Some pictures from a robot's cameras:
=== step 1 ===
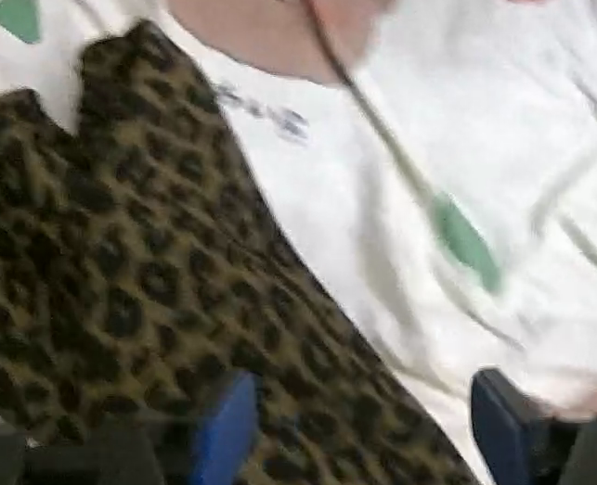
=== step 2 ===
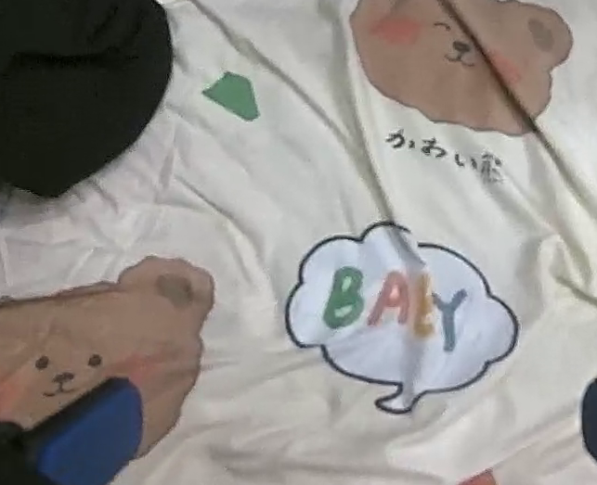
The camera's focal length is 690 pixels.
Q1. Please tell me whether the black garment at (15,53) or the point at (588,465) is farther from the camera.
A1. the black garment at (15,53)

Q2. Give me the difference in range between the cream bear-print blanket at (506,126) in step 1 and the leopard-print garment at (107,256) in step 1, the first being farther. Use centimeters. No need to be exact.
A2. Estimated 19 cm.

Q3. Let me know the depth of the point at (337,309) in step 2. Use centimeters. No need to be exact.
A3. 50 cm from the camera.

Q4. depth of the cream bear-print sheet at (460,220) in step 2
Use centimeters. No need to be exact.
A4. Approximately 52 cm.

